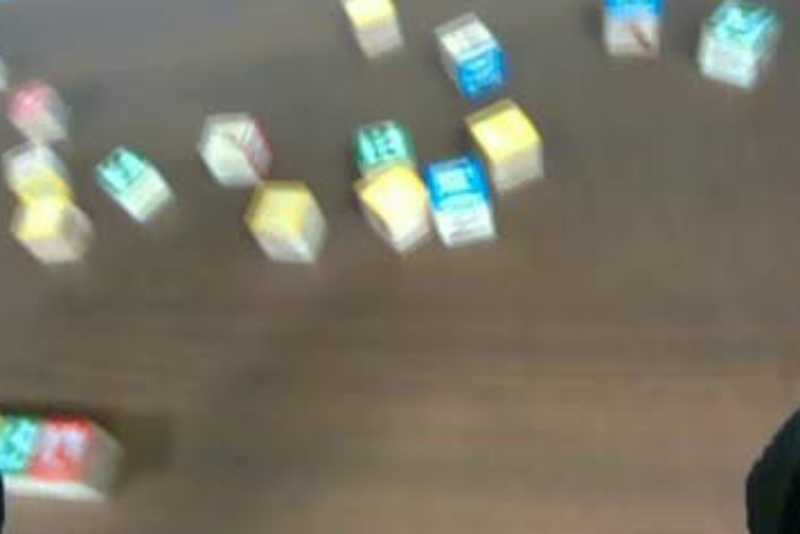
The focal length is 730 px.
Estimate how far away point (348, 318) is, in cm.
40.9
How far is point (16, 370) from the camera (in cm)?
44.7
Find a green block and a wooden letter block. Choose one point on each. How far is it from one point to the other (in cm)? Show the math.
Green block: at (381, 140), depth ~ 44.9 cm
Wooden letter block: at (282, 219), depth ~ 42.7 cm
Difference across the image ~ 7.6 cm
Depth difference = 44.9 - 42.7 = 2.2 cm
Total distance = sqrt(difference across the image**2 + depth difference**2) = sqrt(7.6**2 + 2.2**2) = 7.9 cm
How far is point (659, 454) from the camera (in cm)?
32.5
